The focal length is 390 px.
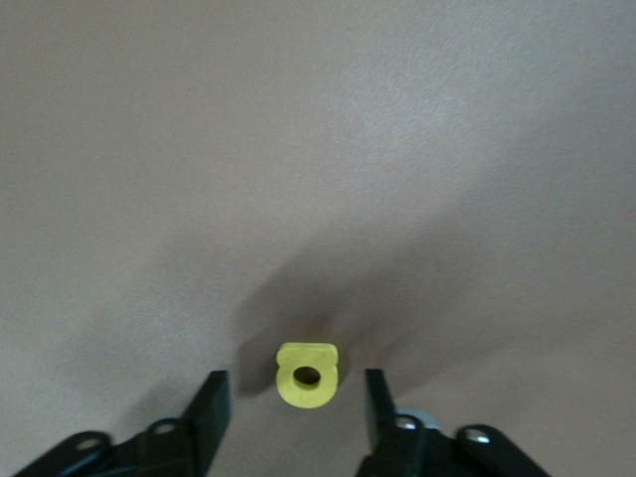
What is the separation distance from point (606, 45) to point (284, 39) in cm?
12.2

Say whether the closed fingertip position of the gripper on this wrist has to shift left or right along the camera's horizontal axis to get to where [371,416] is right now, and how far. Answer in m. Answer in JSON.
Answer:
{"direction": "right", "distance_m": 0.028}

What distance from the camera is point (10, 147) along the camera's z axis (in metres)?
0.160

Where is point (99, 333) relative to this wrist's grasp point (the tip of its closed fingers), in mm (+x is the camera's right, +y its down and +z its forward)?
(-85, -23, 1)

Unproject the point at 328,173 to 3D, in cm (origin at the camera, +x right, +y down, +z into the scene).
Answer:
(0.3, -2.8, 15.4)

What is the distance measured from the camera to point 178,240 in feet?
0.523

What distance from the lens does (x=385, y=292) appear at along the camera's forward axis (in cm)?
15.7

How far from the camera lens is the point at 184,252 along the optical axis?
0.160 meters

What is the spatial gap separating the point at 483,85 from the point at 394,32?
0.040m

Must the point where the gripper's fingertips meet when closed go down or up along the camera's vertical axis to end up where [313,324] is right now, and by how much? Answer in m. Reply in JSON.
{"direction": "up", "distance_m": 0.029}

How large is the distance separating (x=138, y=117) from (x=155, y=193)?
31 mm

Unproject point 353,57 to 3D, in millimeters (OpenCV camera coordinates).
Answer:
(13, -73, 150)

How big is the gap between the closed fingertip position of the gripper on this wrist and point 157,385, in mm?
60

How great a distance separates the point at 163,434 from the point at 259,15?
0.152 meters

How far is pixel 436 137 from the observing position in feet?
0.494

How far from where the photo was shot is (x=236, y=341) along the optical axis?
0.531 feet

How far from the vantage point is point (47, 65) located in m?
0.156

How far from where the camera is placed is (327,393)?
6.06 inches

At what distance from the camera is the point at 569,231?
15.0 centimetres

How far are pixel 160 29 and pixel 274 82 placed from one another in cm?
5.1

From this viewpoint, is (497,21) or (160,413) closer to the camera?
(497,21)

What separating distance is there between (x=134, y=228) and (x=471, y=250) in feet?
0.454

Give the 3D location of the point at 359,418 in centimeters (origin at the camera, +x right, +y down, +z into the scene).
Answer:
(1.6, 7.4, 16.2)
